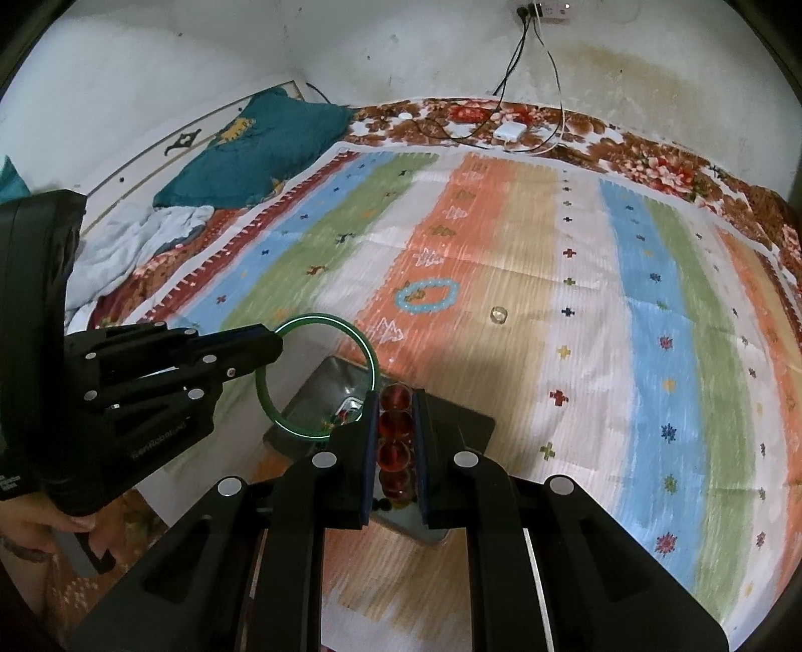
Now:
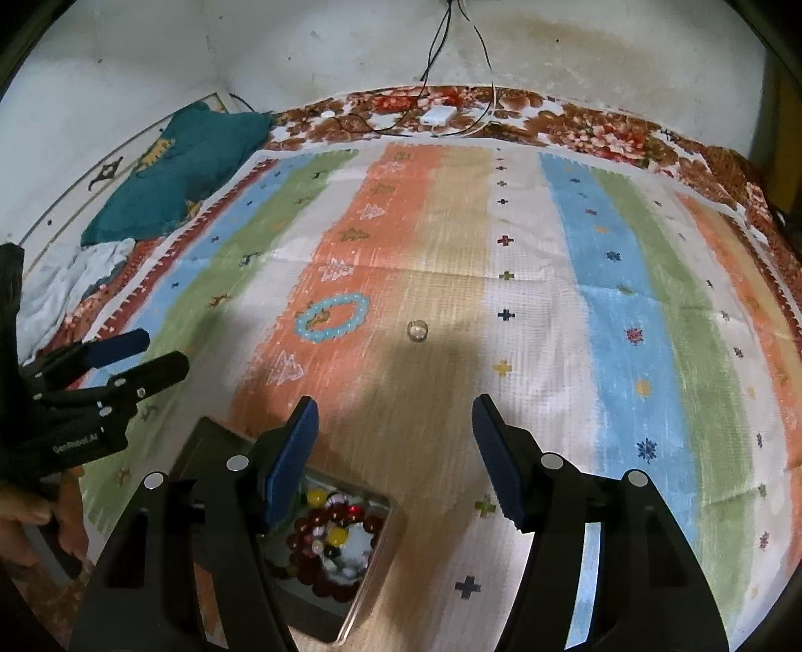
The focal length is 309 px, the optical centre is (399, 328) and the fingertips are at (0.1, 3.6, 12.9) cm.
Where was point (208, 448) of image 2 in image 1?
[324, 384]
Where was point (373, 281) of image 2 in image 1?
[462, 272]
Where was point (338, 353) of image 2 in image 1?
[434, 325]
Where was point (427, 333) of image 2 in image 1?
[506, 318]
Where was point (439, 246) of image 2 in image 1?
[515, 250]
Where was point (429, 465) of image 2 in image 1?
[506, 418]
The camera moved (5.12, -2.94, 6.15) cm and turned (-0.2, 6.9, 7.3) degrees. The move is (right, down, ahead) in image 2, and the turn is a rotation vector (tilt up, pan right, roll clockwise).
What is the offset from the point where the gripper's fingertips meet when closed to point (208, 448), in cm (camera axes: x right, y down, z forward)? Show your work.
Match in image 1: (324, 384)
Lens distortion: too large to triangulate
Depth: about 16.4 cm
Right of the camera: about -12.7 cm
Down from the camera: about 7.9 cm
From the fingertips = (right, down, depth) - fingertips = (-12.7, 7.9, 16.4) - (0.1, 3.6, 12.9) = (-12.8, 4.3, 3.5) cm
Between the fingers? no
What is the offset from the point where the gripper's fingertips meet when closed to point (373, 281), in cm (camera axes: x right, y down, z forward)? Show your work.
Match in image 1: (462, 272)
Lens distortion: small
Without the rotation = (462, 272) rotated by (0.2, -6.9, -7.3) degrees = (417, 267)
Disparity in x = 417 - 373 = 44 px
Pixels from centre = 417 - 399 = 18 px
Depth = (focal length * move right - pixels from centre * move ahead) / disparity = (309 * 5.12 - 18 * 6.15) / 44 = (1582.08 - 110.7) / 44 = 1471.38 / 44 = 33.4 cm
Right of the camera = (x - centre x) * depth / focal length = (373 - 399) * 33.4 / 309 = -2.8 cm
Down from the camera = (y - centre y) * depth / focal length = (281 - 328) * 33.4 / 309 = -5.1 cm
From the fingertips = (right, down, depth) - fingertips = (-2.8, -5.1, 33.4) - (0.1, 3.6, 12.9) = (-2.9, -8.7, 20.5) cm
Between the fingers? no
